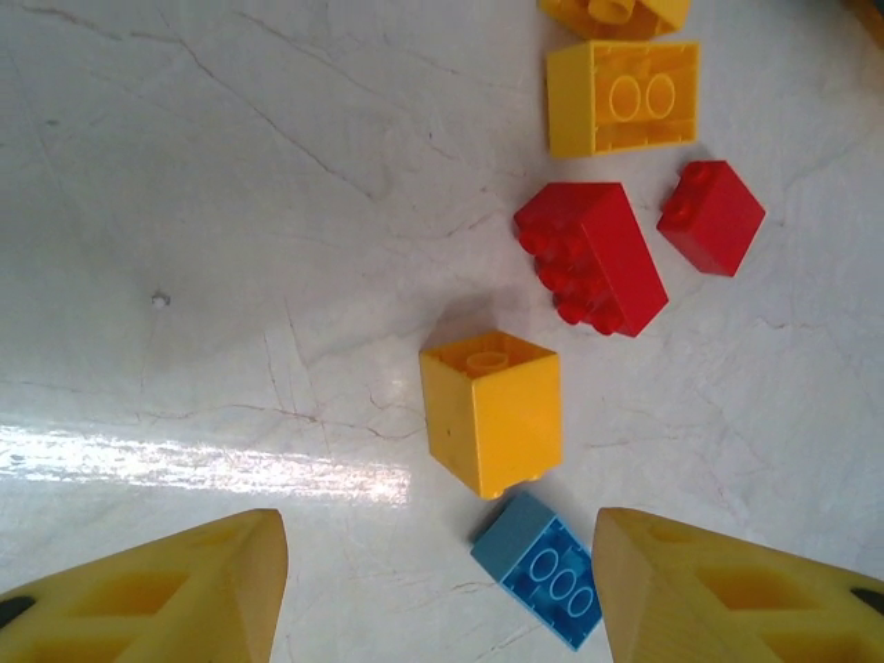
<question>Which word, left or right, makes 'the yellow brick seen at 597,20 is not to the ___ of the gripper' true from the camera's view?</question>
<answer>left</answer>
<question>Measuring the gap starting at the yellow brick seen at 597,20 and ending at the gripper, which direction would the ruler point, from the camera's view, right or left?</question>
<answer>left</answer>
